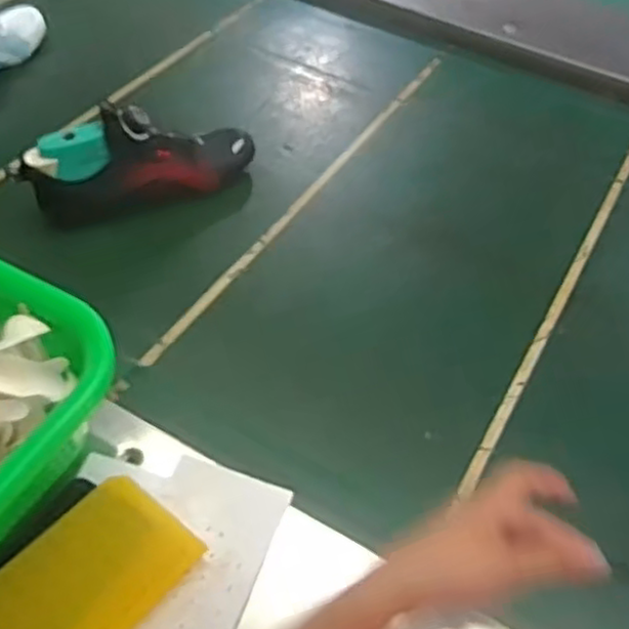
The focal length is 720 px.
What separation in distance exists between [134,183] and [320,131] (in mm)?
271

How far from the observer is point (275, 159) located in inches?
35.12

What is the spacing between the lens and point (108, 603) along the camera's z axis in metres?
0.497

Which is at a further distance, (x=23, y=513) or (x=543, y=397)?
(x=543, y=397)

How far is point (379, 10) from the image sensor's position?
1114mm

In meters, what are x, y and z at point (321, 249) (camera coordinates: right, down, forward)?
(0.008, -0.076, 0.840)

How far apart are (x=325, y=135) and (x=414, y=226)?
191 millimetres

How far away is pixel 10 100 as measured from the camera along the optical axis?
0.929m

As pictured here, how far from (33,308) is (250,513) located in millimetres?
225

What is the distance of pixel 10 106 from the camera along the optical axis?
3.017ft

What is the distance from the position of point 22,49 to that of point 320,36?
41.5 centimetres

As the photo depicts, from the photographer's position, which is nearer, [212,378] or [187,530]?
[187,530]

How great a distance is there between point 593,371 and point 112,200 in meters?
0.534

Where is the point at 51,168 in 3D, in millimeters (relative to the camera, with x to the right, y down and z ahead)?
(-268, -149, 747)

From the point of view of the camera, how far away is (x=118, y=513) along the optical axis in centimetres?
53.4

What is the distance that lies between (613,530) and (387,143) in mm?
524

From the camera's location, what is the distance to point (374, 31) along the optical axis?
3.571 feet

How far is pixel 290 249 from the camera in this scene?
0.841 metres

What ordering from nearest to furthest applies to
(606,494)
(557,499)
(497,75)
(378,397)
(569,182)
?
(557,499)
(606,494)
(378,397)
(569,182)
(497,75)

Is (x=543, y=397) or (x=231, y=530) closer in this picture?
(x=231, y=530)

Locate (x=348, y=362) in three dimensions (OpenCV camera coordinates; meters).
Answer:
(0.039, 0.054, 0.808)

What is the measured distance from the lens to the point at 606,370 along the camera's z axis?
719mm

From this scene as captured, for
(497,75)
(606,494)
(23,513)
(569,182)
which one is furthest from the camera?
(497,75)
